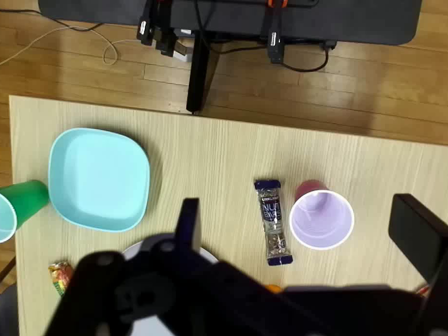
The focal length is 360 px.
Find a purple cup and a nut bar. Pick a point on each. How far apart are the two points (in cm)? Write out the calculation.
Purple cup: pixel (322, 220), depth ~ 59.2 cm
Nut bar: pixel (273, 223), depth ~ 63.5 cm
Gap in the image plane ~ 7.7 cm
Depth gap = 63.5 - 59.2 = 4.3 cm
Straight-line distance = sqrt(gap in the image plane**2 + depth gap**2) = sqrt(7.7**2 + 4.3**2) = 8.8 cm
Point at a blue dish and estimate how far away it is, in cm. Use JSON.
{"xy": [100, 179], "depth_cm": 66.3}
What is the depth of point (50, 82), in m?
1.389
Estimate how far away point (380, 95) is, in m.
1.336
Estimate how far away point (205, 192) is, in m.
0.651
